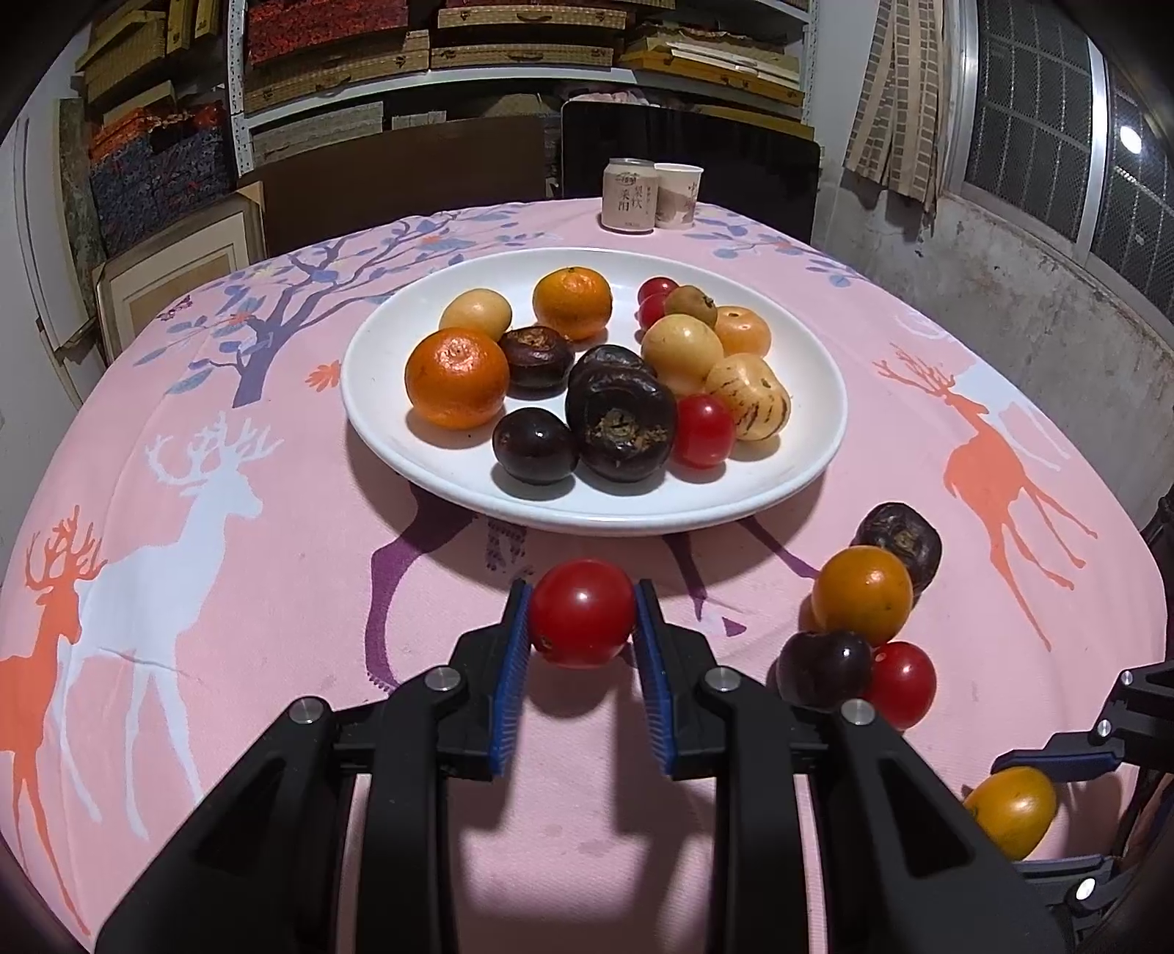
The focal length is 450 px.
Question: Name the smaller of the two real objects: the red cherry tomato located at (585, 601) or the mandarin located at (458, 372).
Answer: the red cherry tomato

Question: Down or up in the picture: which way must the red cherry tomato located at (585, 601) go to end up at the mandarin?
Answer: up

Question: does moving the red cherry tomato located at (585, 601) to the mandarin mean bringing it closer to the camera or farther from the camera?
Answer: farther

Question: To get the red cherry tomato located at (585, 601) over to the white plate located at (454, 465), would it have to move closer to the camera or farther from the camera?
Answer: farther

